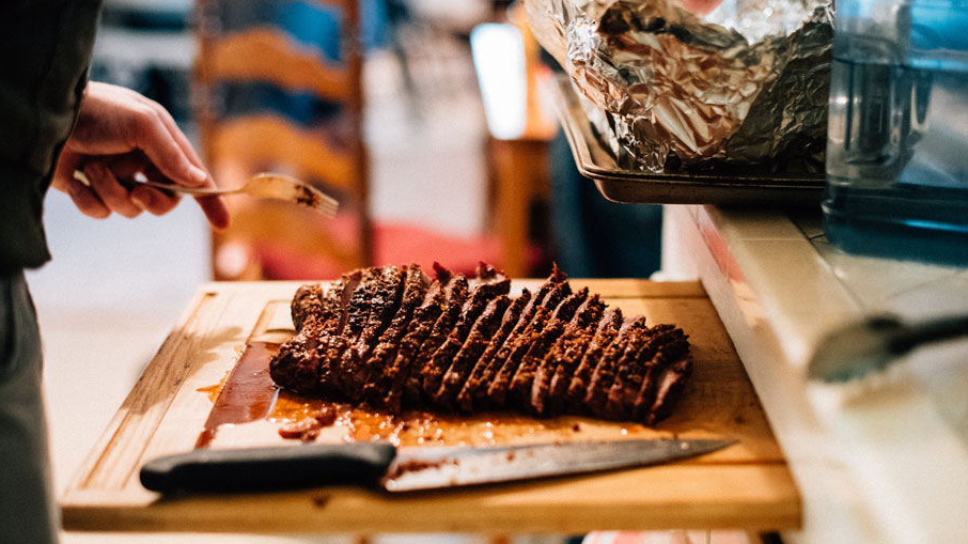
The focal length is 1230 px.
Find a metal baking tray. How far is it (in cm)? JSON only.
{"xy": [671, 183], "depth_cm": 77.9}
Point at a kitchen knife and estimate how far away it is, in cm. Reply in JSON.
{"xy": [405, 465], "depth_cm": 66.4}
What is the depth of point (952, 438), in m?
0.572
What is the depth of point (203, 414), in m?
0.731
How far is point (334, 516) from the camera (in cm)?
64.7
